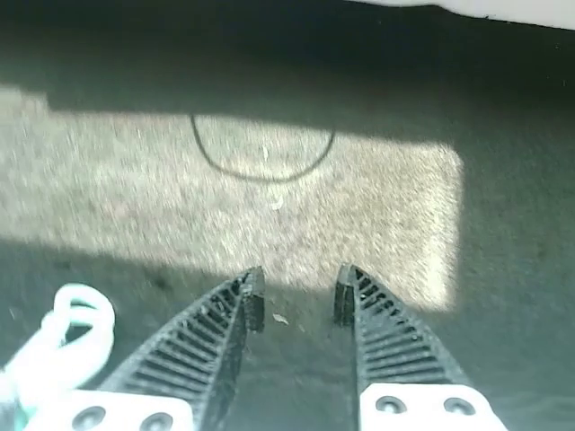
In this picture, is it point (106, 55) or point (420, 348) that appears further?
point (106, 55)

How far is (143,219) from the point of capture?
0.250 metres

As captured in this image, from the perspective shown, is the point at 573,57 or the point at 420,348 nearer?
the point at 420,348

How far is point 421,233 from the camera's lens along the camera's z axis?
0.252m

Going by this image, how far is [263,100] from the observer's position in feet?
0.957

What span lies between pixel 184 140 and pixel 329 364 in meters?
0.168

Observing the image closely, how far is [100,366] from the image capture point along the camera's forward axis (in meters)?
0.209

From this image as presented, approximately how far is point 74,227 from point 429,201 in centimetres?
22.1

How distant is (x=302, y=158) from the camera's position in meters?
0.272

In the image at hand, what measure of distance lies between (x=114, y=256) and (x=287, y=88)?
0.539 feet

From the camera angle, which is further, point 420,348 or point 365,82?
point 365,82

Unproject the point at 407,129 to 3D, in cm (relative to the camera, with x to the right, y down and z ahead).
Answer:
(8.6, -5.5, 28.5)

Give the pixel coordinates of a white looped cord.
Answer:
(76, 334)

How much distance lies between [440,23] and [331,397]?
292mm

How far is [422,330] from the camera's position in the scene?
0.099 metres

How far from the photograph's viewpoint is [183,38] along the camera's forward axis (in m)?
0.315

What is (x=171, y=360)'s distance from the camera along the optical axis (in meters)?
0.090

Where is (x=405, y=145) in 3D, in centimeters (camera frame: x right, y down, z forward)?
(8.3, -4.3, 28.0)
